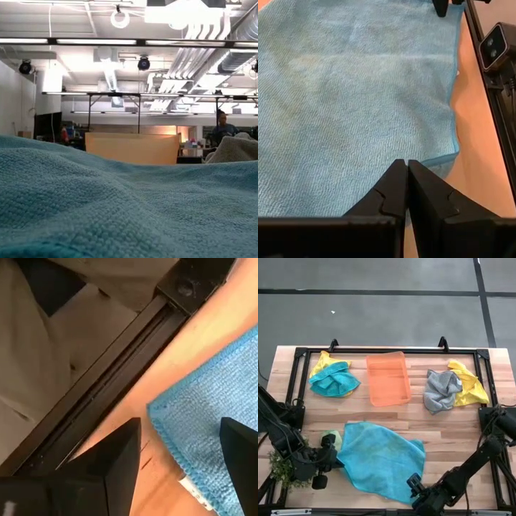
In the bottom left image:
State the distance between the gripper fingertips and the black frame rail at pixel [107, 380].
Approximately 4.2 cm.
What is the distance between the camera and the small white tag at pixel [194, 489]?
Approximately 10.6 cm.
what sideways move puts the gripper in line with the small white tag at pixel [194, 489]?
0.5 cm right.
